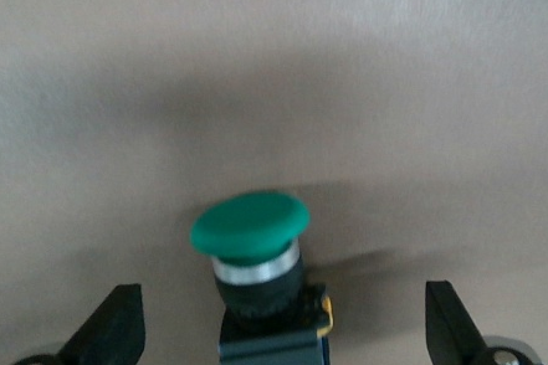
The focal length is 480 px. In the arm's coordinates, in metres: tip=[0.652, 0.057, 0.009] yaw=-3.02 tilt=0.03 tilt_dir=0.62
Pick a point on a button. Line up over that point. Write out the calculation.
Button: pixel (261, 293)
Where the gripper would land: (284, 291)
Gap right in the picture ≈ -0.007 m
Gap up in the picture ≈ 0.003 m
Picture right, in the arm's axes = (cos(yaw), sin(yaw)) = (cos(-3.02), sin(-3.02)) = (-0.993, -0.121)
Picture up, in the arm's axes = (-sin(yaw), cos(yaw)) = (0.121, -0.993)
Move = gap right * picture right + gap up * picture up = -0.007 * (-0.993, -0.121) + 0.003 * (0.121, -0.993) = (0.007, -0.002) m
Target = tip + move = (0.652, 0.057) + (0.007, -0.002) = (0.659, 0.055) m
Distance to move = sqrt(0.007^2 + (-0.002)^2) = 0.007 m
Lined up before moving (within 0.02 m)? 0.007 < 0.02, so yes
